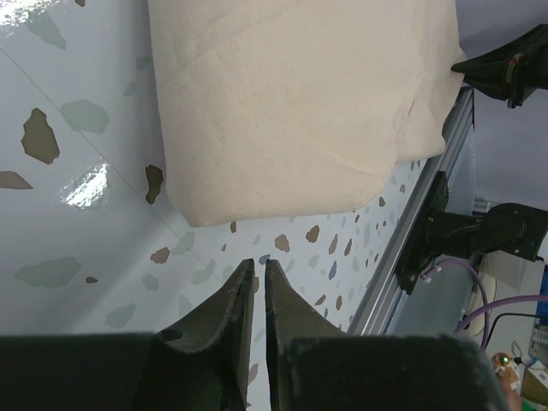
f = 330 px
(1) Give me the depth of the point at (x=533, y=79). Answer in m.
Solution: Looks like 0.443 meters.
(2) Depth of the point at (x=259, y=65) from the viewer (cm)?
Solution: About 15.1 centimeters.
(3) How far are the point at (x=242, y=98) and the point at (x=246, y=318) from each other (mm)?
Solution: Estimated: 98 millimeters.
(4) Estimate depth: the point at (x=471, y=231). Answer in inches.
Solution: The point at (x=471, y=231) sits about 17.5 inches away.
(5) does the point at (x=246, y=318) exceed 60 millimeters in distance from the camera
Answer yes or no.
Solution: Yes.
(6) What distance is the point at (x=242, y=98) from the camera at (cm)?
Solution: Roughly 14.5 centimeters.
